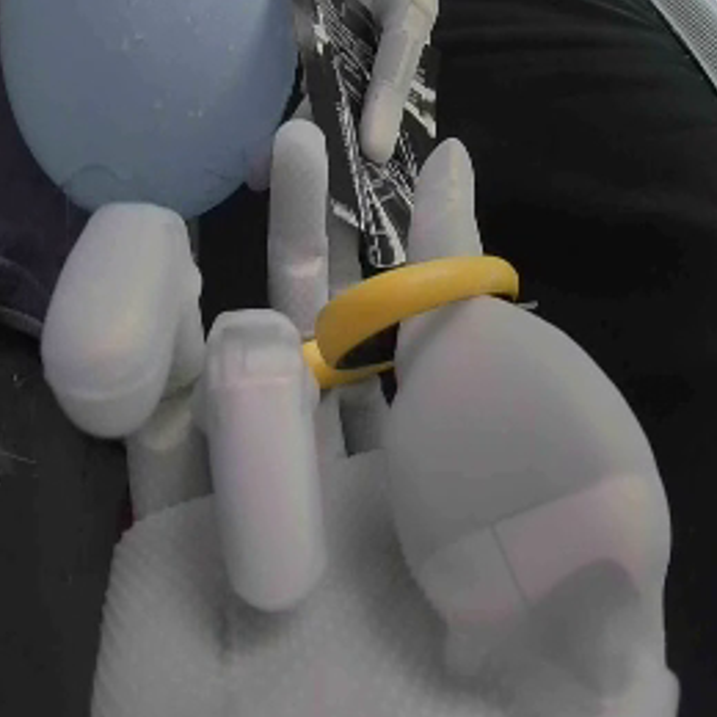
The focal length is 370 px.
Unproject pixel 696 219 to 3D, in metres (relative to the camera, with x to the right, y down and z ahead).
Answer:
(0.942, -0.278, 0.725)

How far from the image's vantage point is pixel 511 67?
2.910 ft

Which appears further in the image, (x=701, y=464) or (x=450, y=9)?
(x=450, y=9)

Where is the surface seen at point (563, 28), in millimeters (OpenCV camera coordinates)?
(689, -892, 919)

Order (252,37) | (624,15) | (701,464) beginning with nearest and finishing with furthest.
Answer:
1. (252,37)
2. (701,464)
3. (624,15)

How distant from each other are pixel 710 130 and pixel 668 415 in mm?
892

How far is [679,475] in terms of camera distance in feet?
1.969

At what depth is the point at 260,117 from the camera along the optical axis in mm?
182

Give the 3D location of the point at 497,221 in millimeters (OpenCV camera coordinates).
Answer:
(315, -245, 777)

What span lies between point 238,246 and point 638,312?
92.3 centimetres

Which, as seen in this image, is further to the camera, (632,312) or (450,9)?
(450,9)

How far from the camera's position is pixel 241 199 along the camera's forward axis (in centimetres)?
81.6

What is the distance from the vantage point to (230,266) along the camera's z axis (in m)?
0.784

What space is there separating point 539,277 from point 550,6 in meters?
0.929

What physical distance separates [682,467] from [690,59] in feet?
4.248

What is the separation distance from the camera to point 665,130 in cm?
80.0

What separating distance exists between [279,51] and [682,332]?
0.959m

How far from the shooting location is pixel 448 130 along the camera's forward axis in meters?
0.842

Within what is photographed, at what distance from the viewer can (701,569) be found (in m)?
0.522

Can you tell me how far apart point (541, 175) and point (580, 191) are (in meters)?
0.109

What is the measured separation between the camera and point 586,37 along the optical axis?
2.975ft

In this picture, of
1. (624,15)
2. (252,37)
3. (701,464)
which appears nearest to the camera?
(252,37)

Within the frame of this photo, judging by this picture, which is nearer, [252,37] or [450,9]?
[252,37]
